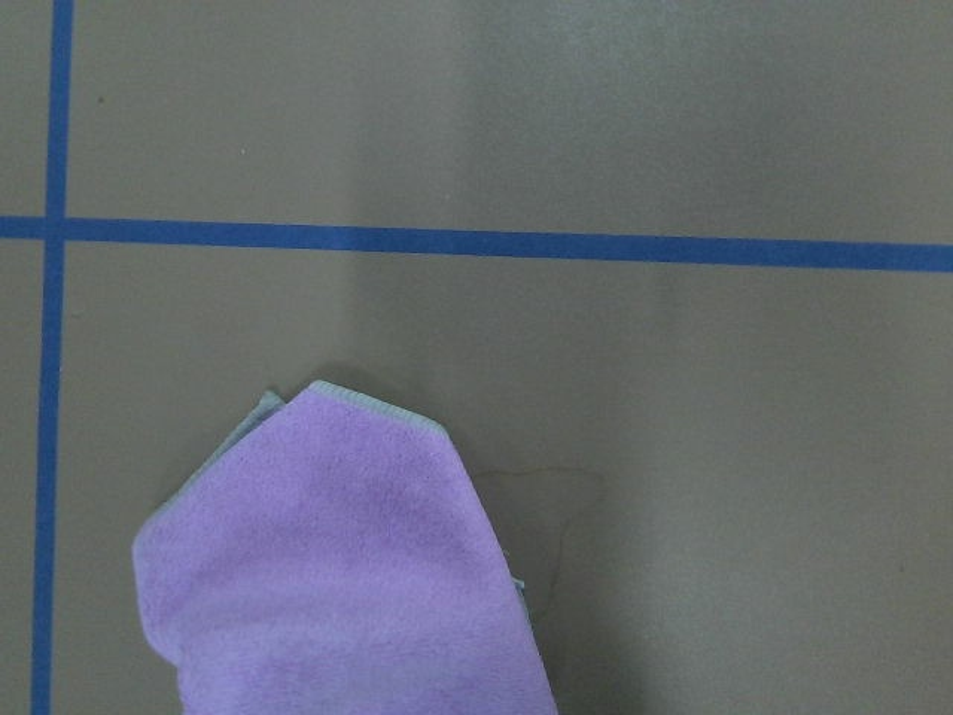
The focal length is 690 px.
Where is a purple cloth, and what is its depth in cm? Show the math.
Location: (322, 577)
Opposite edges: (134, 548), (499, 548)
Size in pixels = 499 − 134 = 365 px
True size ≈ 14.6 cm
Distance from the camera = focal length × true size / size in pixels = 690 × 14.6 / 365 = 27.6 cm
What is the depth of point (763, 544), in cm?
26.9
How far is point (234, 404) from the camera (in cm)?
30.0
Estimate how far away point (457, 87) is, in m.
0.282
